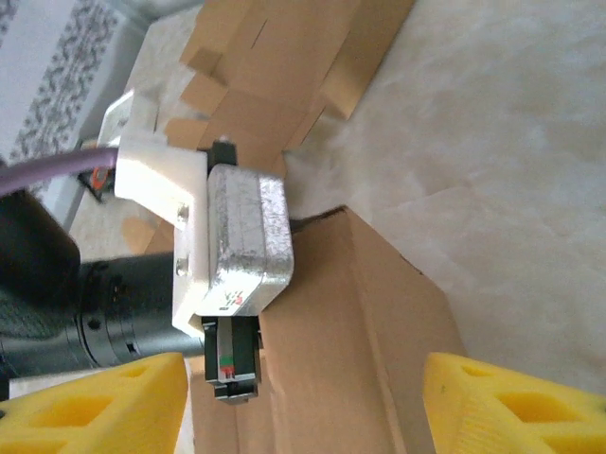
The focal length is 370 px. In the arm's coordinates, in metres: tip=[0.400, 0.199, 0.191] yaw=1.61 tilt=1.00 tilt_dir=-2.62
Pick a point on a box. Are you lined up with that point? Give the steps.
Box: pixel (354, 326)
Going straight down, the gripper lands at: (357, 373)
Error right in the image ≈ 0.001 m
Error up in the image ≈ 0.014 m
Image right, in the arm's axes = (cos(yaw), sin(yaw)) = (cos(1.61), sin(1.61)) = (-0.039, 0.999)
Image up, in the arm's axes = (-sin(yaw), cos(yaw)) = (-0.999, -0.039)
Move = error right × image right + error up × image up = 0.001 × (-0.039, 0.999) + 0.014 × (-0.999, -0.039) = (-0.014, 0.000) m
New position = tip + move = (0.400, 0.199) + (-0.014, 0.000) = (0.386, 0.199) m
Length of the move = √((-0.014)² + 0.000²) = 0.014 m
Lined up (within 0.02 m)? 0.014 < 0.02, so yes
